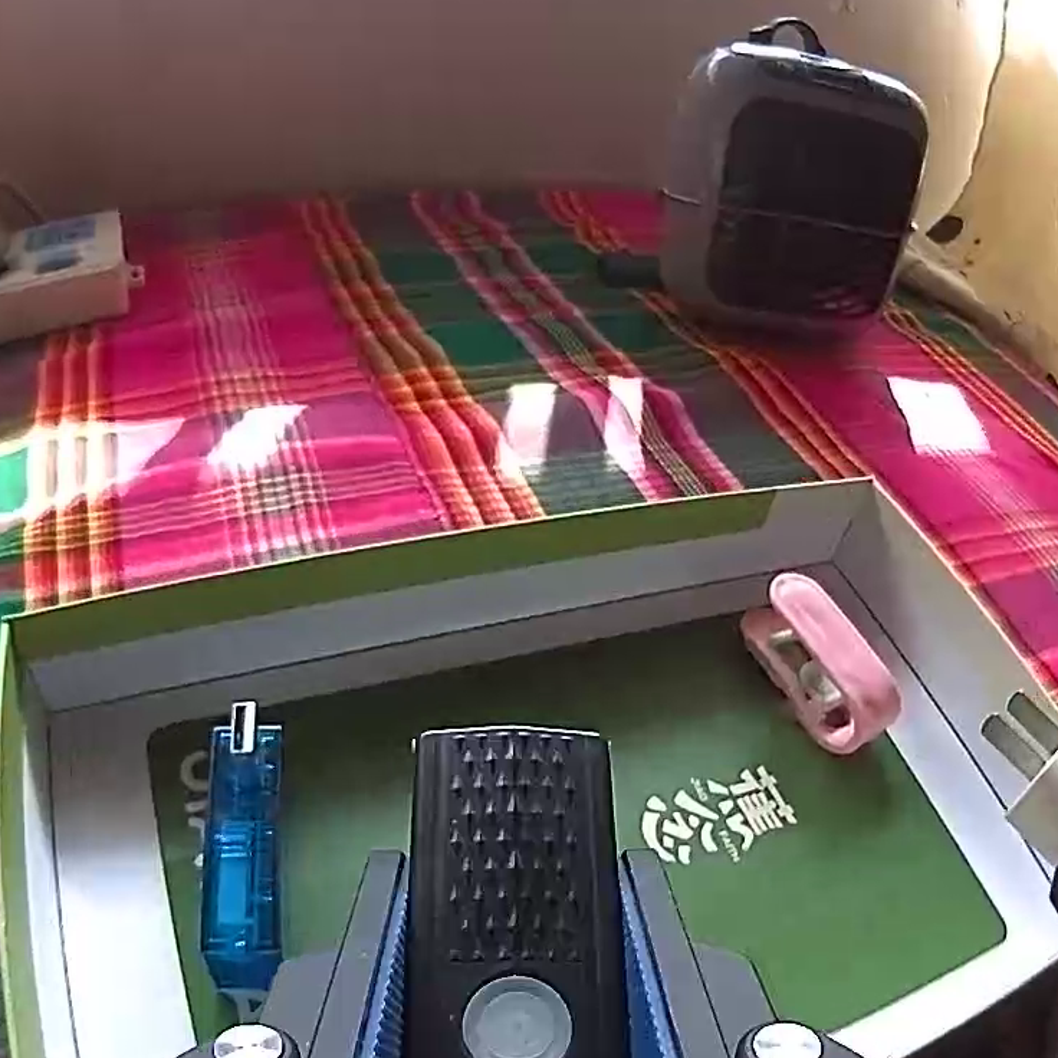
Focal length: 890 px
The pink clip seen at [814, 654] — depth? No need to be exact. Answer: 22 cm
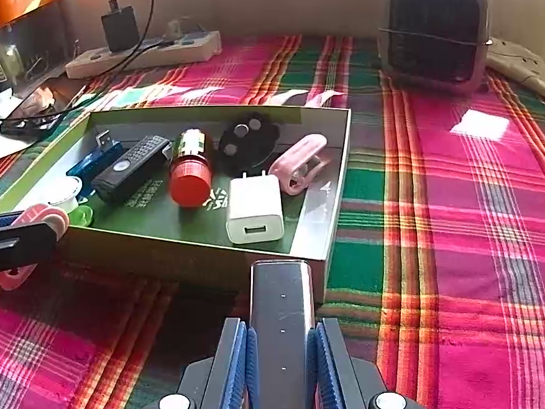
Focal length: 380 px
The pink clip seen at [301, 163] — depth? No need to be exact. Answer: 24 cm
